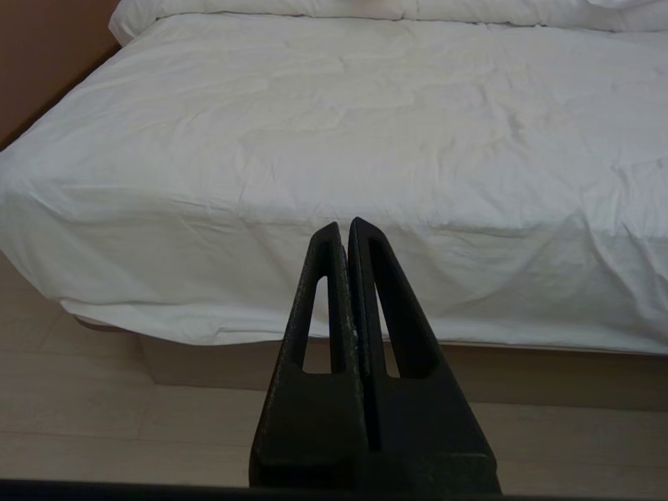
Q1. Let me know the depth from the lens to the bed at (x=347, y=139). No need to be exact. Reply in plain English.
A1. The bed at (x=347, y=139) lies at roughly 75 cm from the camera.

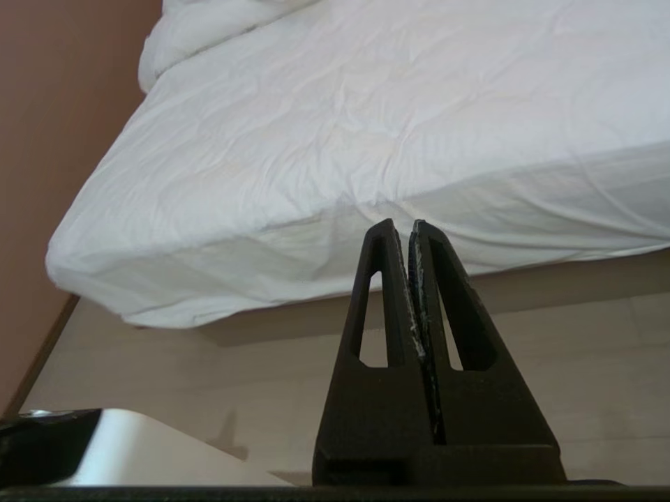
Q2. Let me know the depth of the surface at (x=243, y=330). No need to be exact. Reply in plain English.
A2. The surface at (x=243, y=330) lies at roughly 151 cm from the camera.

